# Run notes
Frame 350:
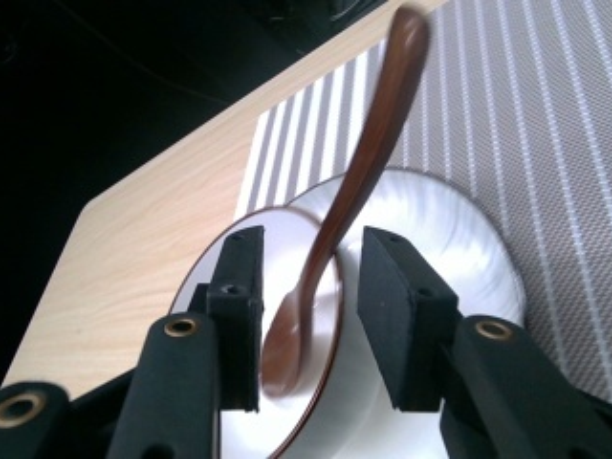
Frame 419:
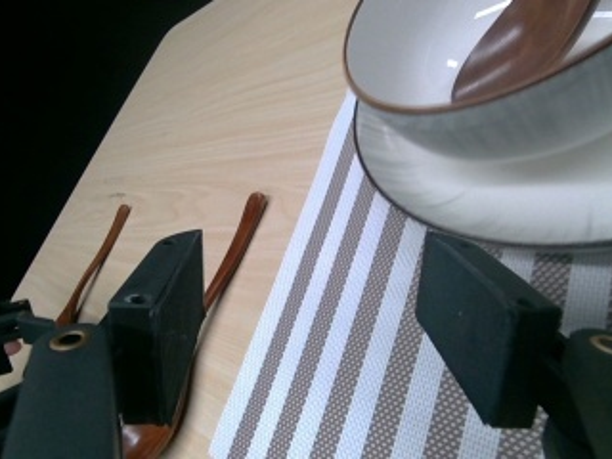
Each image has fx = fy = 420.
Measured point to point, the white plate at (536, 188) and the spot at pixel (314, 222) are 113 mm apart.
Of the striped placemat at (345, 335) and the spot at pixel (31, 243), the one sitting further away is the spot at pixel (31, 243).
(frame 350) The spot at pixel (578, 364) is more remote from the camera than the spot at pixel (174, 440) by 111 mm.
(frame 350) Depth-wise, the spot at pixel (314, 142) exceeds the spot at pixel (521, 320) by 178 mm.
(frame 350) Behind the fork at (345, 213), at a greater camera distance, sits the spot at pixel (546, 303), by 55 mm.
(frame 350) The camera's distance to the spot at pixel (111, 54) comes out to 1355 mm.
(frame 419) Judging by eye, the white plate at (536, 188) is 165 mm from the camera.
